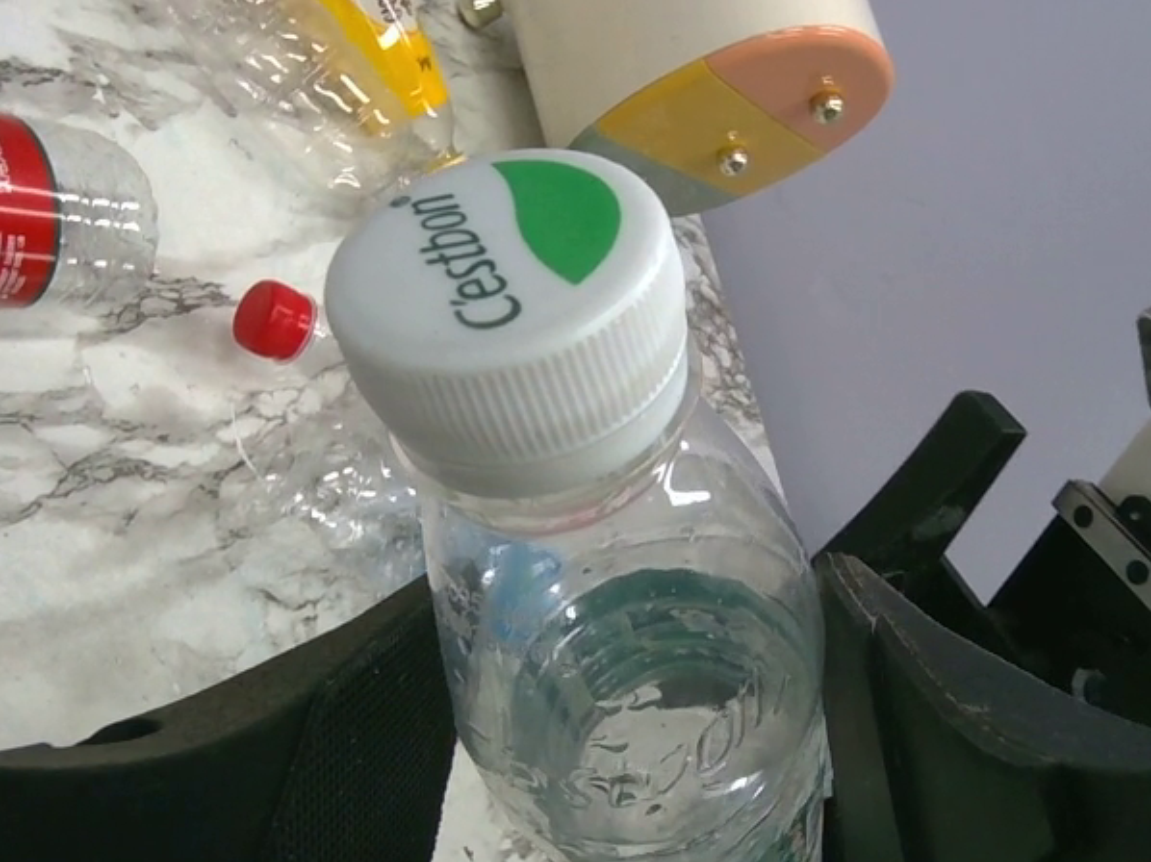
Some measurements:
**How wide should I open the fingers to get around the white cap located at (505, 283)?**
about 1.4 in

**How far away does the white cap located at (505, 283) sit from the point where this was shot?**
about 3.3 in

